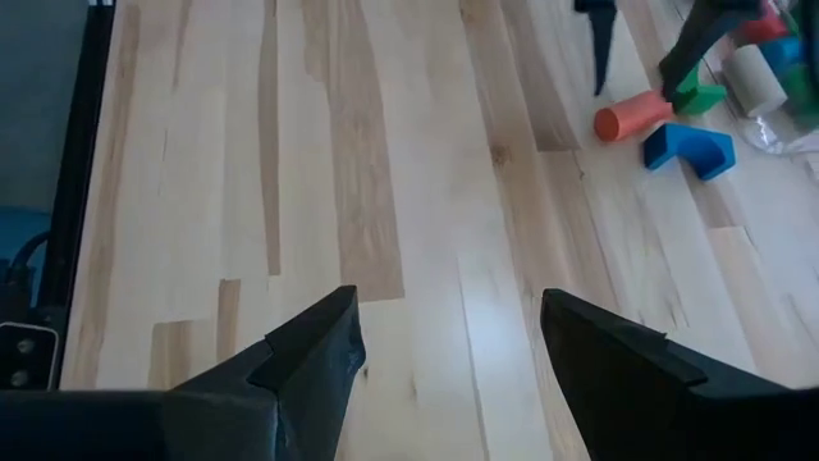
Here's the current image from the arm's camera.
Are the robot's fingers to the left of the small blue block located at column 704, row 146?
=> yes
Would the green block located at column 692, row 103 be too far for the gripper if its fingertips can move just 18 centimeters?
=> yes
